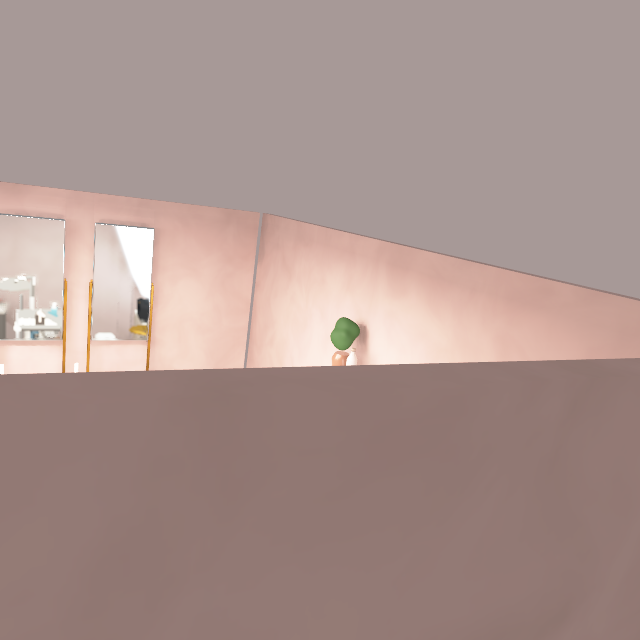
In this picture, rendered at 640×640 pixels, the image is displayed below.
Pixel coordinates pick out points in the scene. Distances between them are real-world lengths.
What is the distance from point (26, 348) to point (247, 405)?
4913mm

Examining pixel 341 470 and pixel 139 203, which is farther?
pixel 139 203

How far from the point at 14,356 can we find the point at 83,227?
1.323 m

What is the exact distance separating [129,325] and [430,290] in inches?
124.79

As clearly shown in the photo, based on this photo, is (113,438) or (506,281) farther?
(506,281)

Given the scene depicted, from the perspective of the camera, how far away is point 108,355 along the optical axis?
5.020 meters

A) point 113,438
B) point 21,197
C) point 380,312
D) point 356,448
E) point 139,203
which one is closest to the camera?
point 113,438

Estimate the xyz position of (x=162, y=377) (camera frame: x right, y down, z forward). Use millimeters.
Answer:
(-162, 59, 531)

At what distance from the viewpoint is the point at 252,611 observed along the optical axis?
1.930 ft

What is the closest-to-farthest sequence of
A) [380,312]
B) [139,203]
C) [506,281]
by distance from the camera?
[506,281] < [380,312] < [139,203]

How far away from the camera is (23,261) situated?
4.414 meters

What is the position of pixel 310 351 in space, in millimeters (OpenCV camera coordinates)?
(-79, 263, 4317)

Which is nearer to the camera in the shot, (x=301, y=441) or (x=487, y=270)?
(x=301, y=441)

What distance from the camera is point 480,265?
102.42 inches

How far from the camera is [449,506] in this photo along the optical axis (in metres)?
0.690

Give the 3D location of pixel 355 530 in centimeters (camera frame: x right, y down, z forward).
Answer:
(4.3, 25.5, 62.6)

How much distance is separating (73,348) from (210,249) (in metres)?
1.598

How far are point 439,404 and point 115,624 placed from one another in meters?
0.421

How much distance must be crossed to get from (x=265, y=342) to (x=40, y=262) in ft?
7.049

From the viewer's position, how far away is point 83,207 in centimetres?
459.2

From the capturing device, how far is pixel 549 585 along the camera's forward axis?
85.0 centimetres

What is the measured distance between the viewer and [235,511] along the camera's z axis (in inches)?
21.38

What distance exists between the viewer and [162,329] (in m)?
5.185
